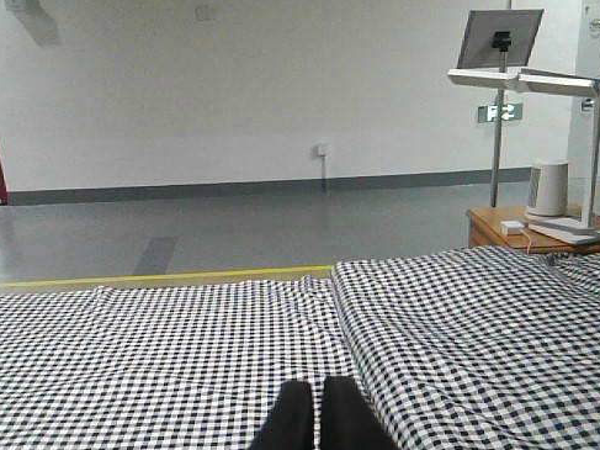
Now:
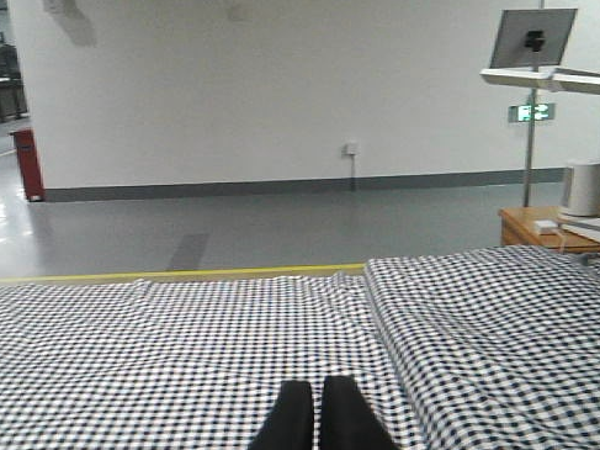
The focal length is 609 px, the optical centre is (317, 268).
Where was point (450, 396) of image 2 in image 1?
[416, 403]
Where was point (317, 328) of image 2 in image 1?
[283, 334]
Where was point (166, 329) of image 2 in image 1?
[127, 338]
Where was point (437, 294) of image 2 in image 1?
[405, 297]
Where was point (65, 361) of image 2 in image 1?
[19, 375]
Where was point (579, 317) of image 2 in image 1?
[545, 319]
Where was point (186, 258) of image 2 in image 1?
[154, 262]
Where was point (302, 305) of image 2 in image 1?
[268, 310]
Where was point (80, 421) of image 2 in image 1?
[32, 438]
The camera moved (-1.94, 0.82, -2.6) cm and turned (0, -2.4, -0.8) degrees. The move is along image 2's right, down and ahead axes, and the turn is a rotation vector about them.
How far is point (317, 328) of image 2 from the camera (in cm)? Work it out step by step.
Match in image 1: (283, 334)
Lens distortion: small
Without the rotation = (283, 334) rotated by (0, 2.4, 0.8) degrees = (308, 334)
Shift in x = 308 - 317 = -9 px, too small to triangulate
Depth by eye ≈ 127.7 cm
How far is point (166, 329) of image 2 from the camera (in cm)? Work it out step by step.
Match in image 1: (127, 338)
Lens distortion: small
Without the rotation = (127, 338) rotated by (0, 2.4, 0.8) degrees = (154, 335)
Shift in x = 154 - 166 = -12 px
Pixels from centre = 154 - 317 = -163 px
Depth = (focal length * move right - pixels from centre * move ahead) / shift = (609 * (-1.94) - (-163) * (-2.6)) / (-12) = (-1181.46 - 423.8) / (-12) = -1605.26 / (-12) = 133.8 cm
